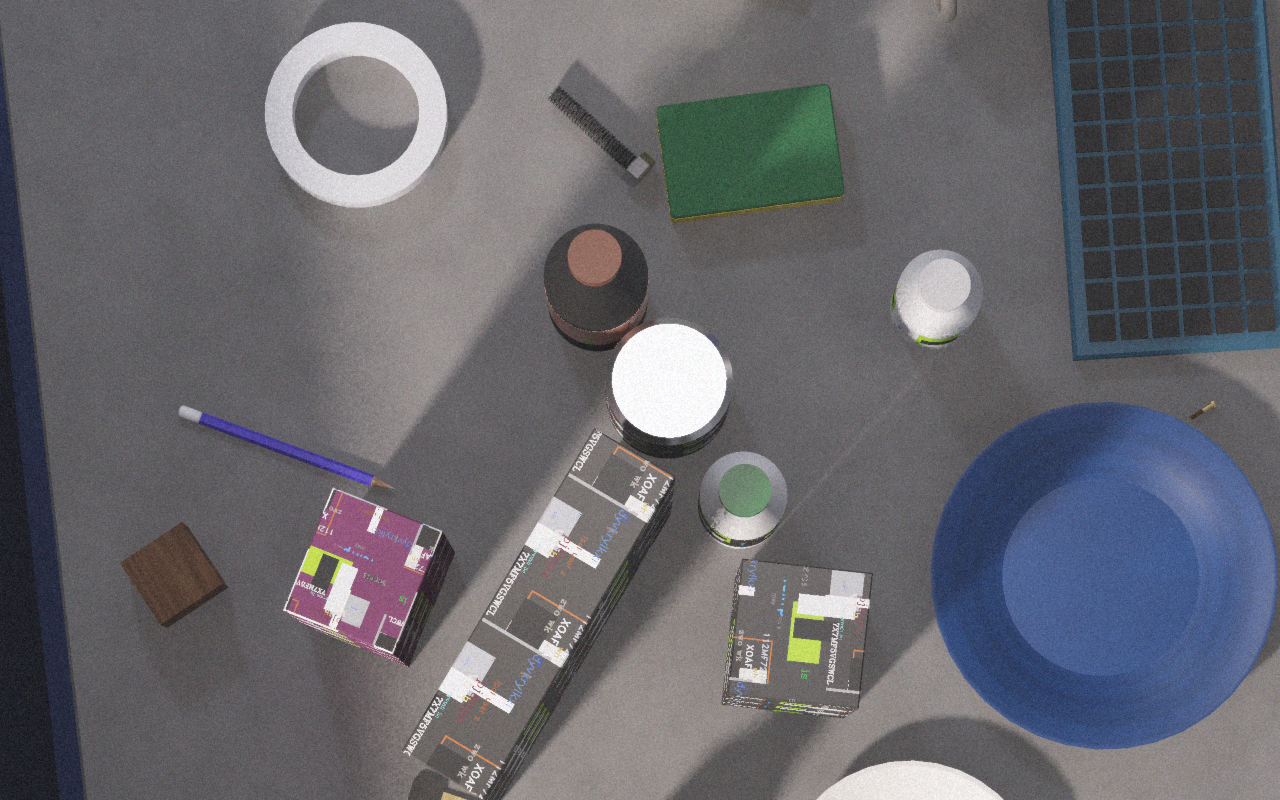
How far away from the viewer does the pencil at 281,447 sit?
Approx. 2.99 m
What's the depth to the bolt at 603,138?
Approx. 3.00 m
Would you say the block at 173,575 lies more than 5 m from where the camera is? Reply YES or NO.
NO
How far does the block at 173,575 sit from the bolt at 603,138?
Approx. 0.37 m
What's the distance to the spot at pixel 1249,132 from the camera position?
Approx. 3.00 m
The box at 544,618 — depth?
Approx. 2.68 m
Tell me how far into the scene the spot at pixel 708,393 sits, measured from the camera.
Approx. 2.89 m
